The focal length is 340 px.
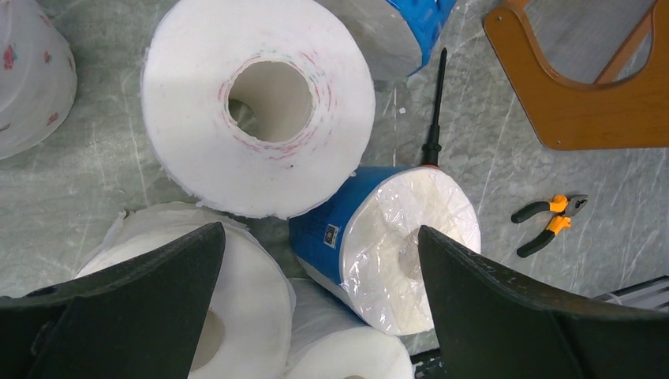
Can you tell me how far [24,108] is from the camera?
15.6 centimetres

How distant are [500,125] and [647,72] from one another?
13.0 cm

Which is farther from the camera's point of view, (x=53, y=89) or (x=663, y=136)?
(x=663, y=136)

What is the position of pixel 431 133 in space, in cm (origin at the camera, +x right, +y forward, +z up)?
(9.7, 33.6, 5.7)

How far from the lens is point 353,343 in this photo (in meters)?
0.204

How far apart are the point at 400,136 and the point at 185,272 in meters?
0.262

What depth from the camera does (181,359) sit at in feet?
0.358

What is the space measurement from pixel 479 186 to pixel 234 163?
12.32 inches

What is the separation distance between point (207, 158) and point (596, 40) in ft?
1.831

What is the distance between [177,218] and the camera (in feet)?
0.554

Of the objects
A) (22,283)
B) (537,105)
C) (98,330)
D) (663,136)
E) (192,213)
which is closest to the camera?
(98,330)

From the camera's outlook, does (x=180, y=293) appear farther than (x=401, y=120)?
No

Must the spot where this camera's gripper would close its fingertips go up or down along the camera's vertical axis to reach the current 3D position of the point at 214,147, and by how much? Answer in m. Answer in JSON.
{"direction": "up", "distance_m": 0.037}

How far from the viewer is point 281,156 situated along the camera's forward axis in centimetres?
16.2

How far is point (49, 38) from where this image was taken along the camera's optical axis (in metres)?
0.167

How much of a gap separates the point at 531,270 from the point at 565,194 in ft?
0.382

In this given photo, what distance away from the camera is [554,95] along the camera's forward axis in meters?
0.371

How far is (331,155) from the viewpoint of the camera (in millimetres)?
173

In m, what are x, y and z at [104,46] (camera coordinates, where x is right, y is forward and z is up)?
(-0.151, 0.222, 0.096)

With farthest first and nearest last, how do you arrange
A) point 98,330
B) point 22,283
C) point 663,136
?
1. point 663,136
2. point 22,283
3. point 98,330

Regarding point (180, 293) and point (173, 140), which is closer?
point (180, 293)

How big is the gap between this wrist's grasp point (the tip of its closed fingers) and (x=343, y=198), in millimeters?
73

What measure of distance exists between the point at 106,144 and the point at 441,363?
384 mm

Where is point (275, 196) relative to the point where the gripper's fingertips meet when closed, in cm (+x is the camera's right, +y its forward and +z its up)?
(-2.1, 1.2, 1.5)

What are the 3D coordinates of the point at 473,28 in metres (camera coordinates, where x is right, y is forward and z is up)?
(0.151, 0.363, 0.175)

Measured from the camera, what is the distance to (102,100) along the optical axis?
22.4cm

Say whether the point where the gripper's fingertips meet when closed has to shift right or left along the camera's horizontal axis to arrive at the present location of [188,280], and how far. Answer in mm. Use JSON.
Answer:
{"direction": "left", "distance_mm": 42}
